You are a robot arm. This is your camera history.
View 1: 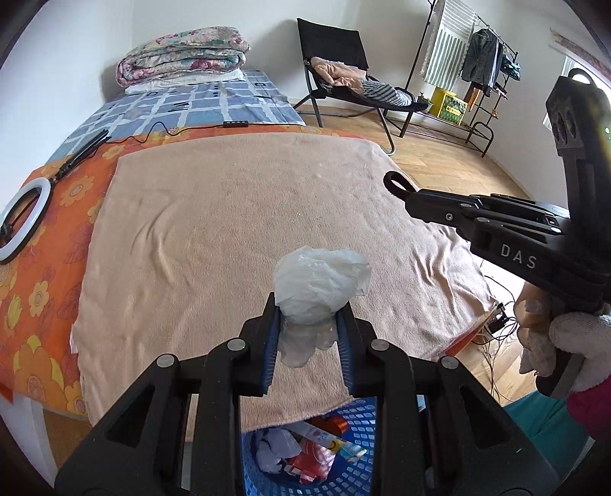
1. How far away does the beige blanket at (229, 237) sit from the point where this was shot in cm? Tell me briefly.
Estimated at 30.7 cm.
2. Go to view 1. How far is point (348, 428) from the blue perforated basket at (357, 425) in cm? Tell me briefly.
About 4.4 cm.
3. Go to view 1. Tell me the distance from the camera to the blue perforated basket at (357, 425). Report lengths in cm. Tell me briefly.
Roughly 33.0 cm from the viewpoint.
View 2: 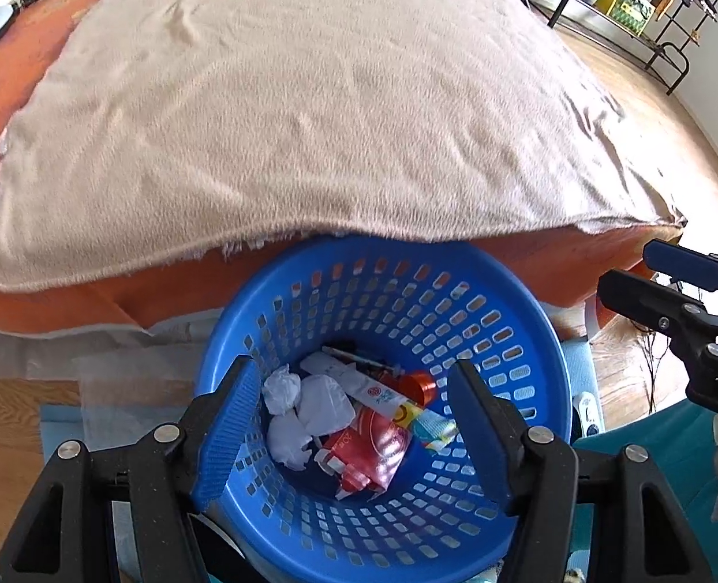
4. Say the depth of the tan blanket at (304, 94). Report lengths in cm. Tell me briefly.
Somewhere near 19.9 cm.
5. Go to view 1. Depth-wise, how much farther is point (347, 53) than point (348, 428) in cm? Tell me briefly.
91.5 cm behind.
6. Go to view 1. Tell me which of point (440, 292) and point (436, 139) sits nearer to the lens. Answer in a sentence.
Point (440, 292) is closest.
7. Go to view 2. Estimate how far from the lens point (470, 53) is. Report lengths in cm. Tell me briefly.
Roughly 27.0 cm from the viewpoint.
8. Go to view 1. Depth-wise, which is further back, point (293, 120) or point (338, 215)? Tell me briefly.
Point (293, 120), by depth.
